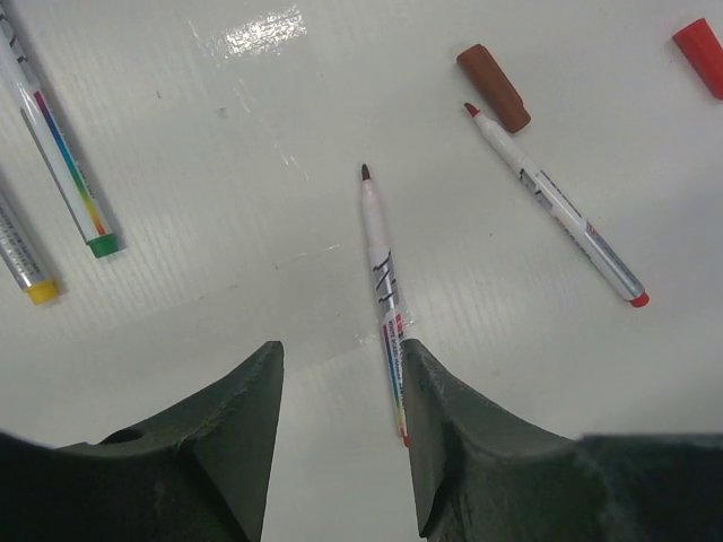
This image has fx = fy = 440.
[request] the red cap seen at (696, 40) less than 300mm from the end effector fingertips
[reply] Yes.
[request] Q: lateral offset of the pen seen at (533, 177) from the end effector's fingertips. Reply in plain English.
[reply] Probably 84mm right.
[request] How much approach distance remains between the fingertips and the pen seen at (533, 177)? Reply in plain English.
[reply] Looks like 84mm.
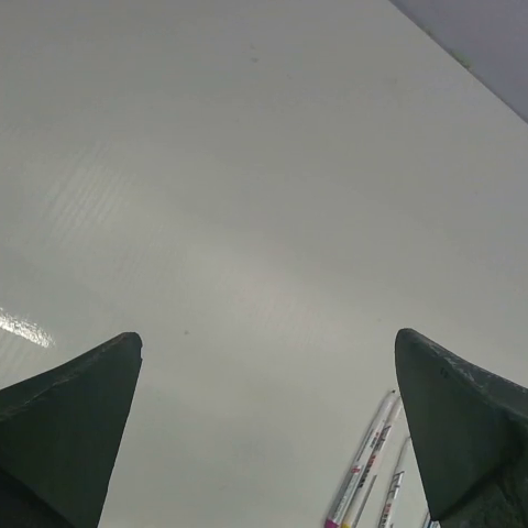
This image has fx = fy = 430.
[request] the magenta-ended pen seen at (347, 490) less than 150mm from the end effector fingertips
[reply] No.
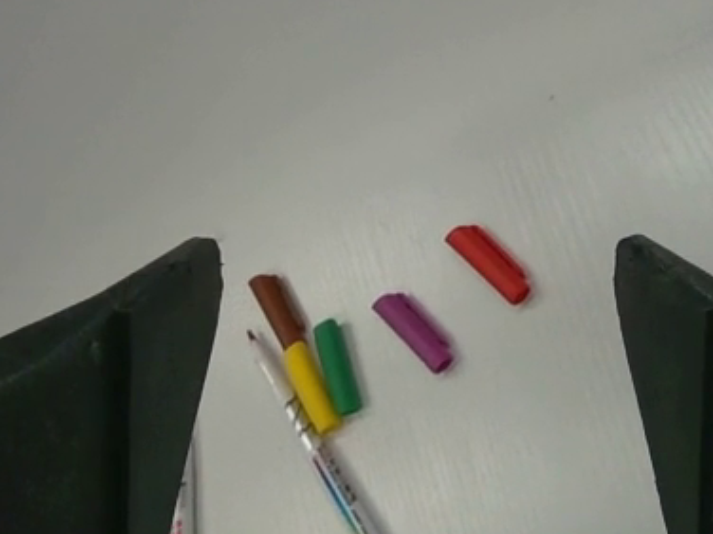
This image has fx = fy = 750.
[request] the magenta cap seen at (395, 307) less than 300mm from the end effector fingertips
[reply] Yes.
